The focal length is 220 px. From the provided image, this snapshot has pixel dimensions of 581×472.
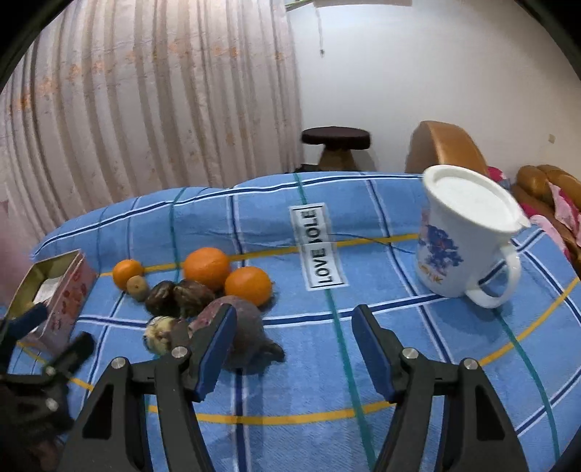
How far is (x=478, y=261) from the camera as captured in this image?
5.10 inches

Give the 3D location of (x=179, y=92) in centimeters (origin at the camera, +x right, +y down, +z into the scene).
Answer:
(-63.0, -87.4, 88.5)

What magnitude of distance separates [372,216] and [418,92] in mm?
2214

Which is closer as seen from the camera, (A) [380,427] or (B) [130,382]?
(B) [130,382]

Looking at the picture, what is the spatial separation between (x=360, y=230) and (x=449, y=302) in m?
0.12

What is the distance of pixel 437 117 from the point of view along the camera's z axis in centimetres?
153.6

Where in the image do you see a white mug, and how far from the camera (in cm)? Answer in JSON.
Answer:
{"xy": [461, 232], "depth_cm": 12.4}

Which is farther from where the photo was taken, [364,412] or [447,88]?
[447,88]

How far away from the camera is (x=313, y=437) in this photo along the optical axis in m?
0.10

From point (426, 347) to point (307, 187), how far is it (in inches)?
7.70

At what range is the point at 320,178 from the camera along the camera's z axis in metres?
0.24

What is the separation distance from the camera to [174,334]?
135mm

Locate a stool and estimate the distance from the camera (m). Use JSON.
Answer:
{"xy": [335, 145], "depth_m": 1.646}

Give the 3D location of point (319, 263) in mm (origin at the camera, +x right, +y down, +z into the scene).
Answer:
(27, 14, 221)

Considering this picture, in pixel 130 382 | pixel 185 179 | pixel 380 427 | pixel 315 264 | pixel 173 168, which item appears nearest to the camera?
pixel 130 382

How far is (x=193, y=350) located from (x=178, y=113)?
1.34 metres

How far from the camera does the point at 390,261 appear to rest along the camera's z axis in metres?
0.21

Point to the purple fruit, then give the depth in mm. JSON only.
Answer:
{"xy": [243, 326], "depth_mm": 125}

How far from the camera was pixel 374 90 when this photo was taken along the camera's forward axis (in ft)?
5.38

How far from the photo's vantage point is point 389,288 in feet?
0.63
